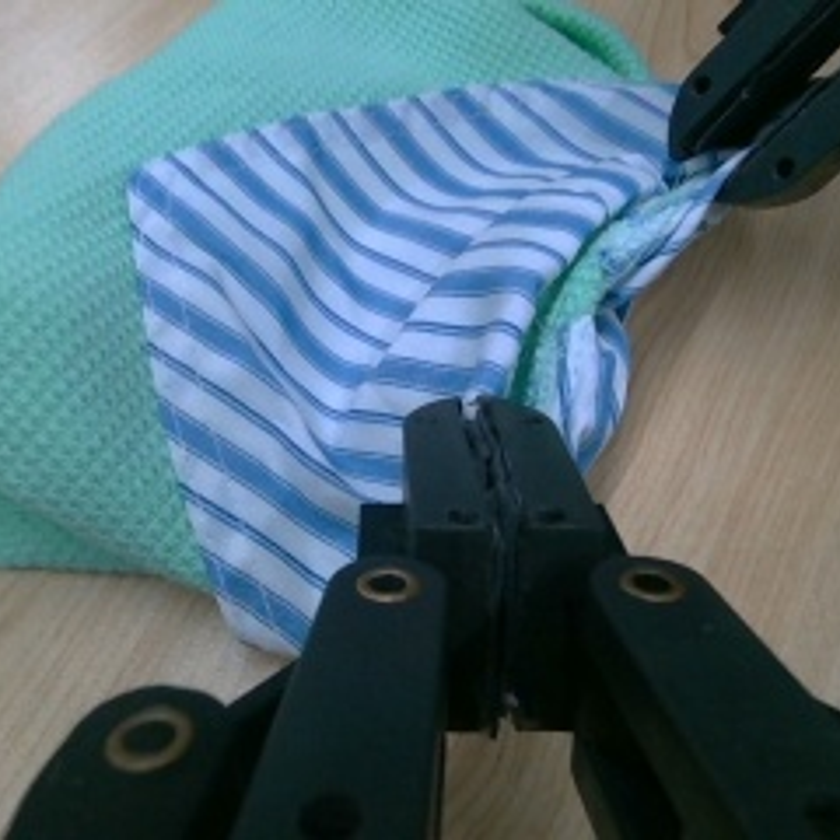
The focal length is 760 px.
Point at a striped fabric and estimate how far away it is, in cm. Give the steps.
Pixel: (351, 295)
Edges: (164, 423), (661, 274)
Apparent span = √((661 − 164)² + (423 − 274)²) = 519 px
Physical span ≈ 8.3 cm
Depth = focal length × physical span ÷ apparent span = 760 × 8.3 ÷ 519 = 12.2 cm
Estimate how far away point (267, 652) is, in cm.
10.5
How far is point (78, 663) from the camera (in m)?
0.122
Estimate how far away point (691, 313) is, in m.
0.152
